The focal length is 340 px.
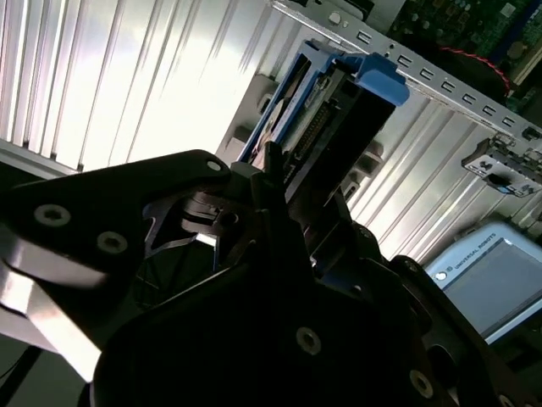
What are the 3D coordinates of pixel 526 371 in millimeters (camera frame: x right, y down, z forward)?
(1519, 1006, 1968)

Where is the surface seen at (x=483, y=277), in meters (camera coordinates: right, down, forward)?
(0.358, 0.127, 0.554)

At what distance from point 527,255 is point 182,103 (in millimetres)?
581

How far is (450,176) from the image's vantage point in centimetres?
50.3

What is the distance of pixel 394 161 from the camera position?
49.1 centimetres

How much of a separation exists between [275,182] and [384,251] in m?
0.499

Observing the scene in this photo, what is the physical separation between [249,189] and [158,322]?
0.200ft

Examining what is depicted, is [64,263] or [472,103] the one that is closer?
[64,263]

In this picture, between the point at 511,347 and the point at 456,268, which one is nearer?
the point at 456,268

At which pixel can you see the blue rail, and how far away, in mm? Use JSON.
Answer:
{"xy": [380, 80], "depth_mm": 112}

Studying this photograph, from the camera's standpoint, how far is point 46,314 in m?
0.066

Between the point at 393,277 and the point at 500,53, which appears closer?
the point at 393,277

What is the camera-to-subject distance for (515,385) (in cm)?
8.7

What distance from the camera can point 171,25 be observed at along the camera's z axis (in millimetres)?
405

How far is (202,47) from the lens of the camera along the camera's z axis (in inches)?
16.42

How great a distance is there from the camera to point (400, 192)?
0.516m

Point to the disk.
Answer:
[326, 127]

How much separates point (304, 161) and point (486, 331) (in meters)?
0.677

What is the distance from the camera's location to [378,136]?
47.2 cm
